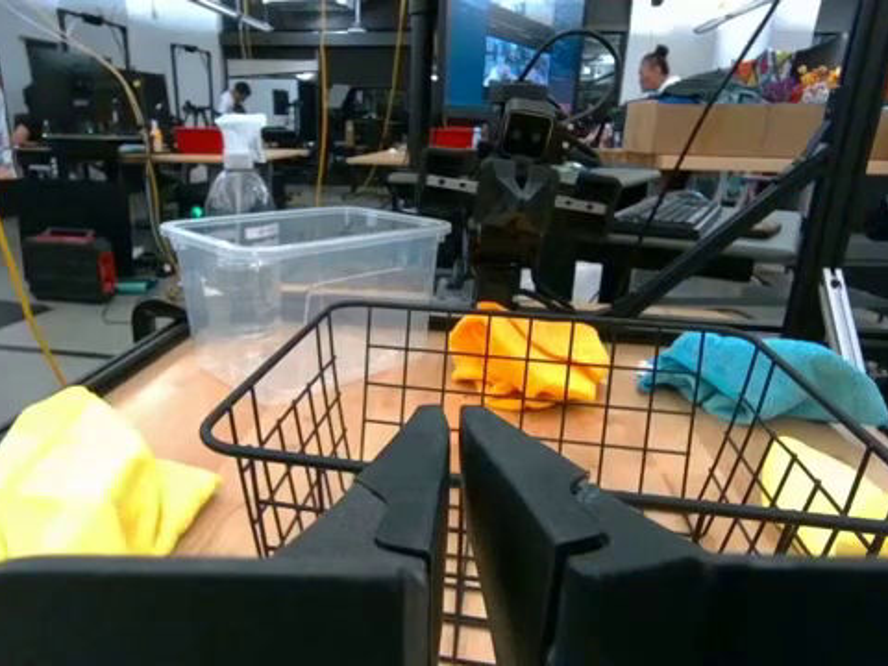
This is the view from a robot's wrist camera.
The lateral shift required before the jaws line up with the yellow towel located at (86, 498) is 0.19 m left.
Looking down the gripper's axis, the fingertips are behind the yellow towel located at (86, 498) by 0.20 m.
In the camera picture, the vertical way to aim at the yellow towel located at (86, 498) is down.
